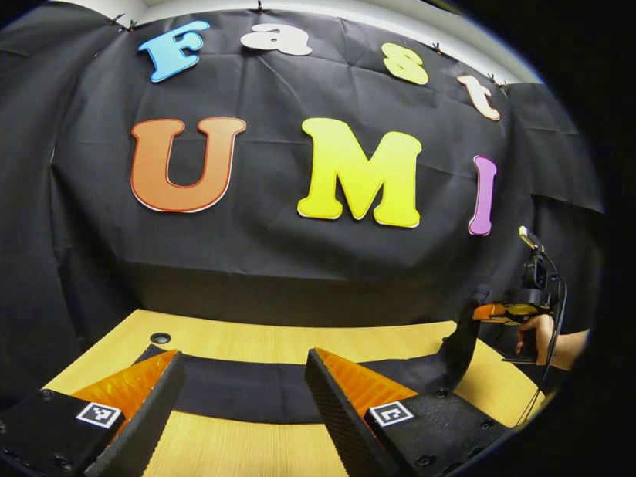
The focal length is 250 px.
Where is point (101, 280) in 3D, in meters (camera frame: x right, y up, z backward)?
(-0.639, -0.137, -0.520)

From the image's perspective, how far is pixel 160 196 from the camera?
52.7 cm

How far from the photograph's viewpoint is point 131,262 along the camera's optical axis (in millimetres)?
517

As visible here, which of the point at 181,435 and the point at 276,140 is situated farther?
the point at 276,140

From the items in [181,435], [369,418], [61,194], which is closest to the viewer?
[369,418]

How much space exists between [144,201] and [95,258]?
266 mm

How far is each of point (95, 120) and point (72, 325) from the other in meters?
0.766

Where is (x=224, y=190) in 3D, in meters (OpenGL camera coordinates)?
(-0.223, 0.139, -0.566)

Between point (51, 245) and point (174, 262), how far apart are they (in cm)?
43.7

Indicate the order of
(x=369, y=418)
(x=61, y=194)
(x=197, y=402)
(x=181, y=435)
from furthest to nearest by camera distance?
(x=61, y=194) → (x=197, y=402) → (x=181, y=435) → (x=369, y=418)

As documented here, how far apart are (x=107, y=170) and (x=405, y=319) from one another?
105.6cm

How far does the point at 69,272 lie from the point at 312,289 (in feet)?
2.471

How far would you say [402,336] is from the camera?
68.1 centimetres

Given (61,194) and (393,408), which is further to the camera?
(61,194)

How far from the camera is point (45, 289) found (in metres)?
0.367

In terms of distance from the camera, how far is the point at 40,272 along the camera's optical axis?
36.0 cm

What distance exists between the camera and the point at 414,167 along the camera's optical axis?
26.75 inches

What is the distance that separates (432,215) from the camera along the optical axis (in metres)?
0.713

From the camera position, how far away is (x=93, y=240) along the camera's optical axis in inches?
19.12

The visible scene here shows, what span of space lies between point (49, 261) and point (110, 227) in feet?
0.875

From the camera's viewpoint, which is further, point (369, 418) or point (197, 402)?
point (197, 402)

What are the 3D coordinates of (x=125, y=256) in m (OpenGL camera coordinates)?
(-0.508, -0.048, -0.511)

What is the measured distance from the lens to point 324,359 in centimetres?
12.5
